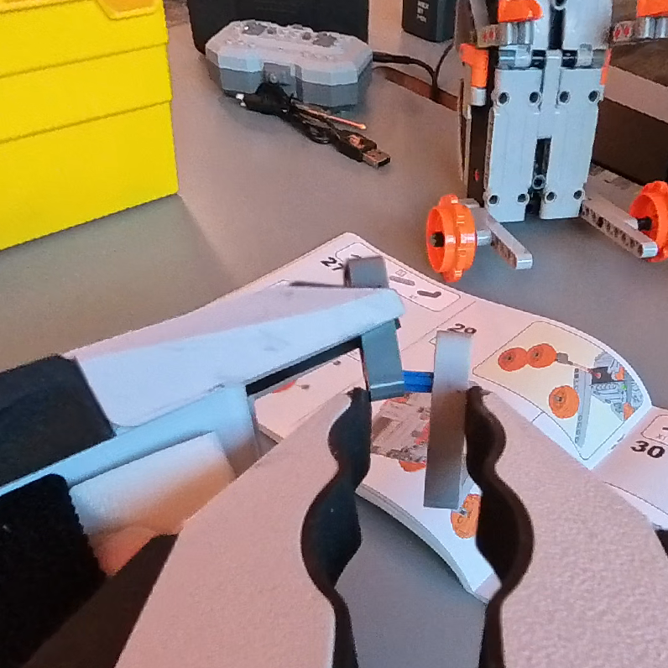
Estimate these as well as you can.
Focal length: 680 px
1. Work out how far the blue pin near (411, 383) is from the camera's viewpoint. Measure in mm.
146 mm
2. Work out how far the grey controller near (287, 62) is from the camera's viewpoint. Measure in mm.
485 mm
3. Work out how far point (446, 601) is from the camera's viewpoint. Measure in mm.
205 mm
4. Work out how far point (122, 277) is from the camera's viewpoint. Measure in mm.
351 mm
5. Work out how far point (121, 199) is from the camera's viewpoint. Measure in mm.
390 mm
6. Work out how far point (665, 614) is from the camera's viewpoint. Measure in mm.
71 mm
